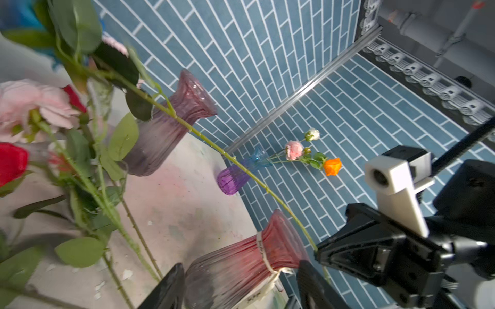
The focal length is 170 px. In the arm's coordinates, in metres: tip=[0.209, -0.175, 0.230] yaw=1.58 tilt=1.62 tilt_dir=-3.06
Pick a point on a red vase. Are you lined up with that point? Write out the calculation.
Red vase: pixel (224, 275)
Where the gripper would land if lowered vertically: below the picture
Offset right in the picture ≈ 0.132 m
Offset up in the picture ≈ 0.145 m
Picture right, in the arm's axes = (cos(yaw), sin(yaw)) = (cos(1.58), sin(1.58)) = (-0.009, 1.000)
Picture up, in the arm's axes = (-sin(yaw), cos(yaw)) = (-1.000, -0.009)
Move = offset right · picture right + offset up · picture up = 0.132 · (-0.009, 1.000) + 0.145 · (-1.000, -0.009) = (-0.146, 0.131) m
New position = tip + move = (0.209, -0.175) + (-0.146, 0.131) = (0.063, -0.044) m
Distance to move = √((-0.146)² + 0.131²) = 0.196 m
Lined up (within 0.02 m)? 0.196 ≥ 0.02, so no
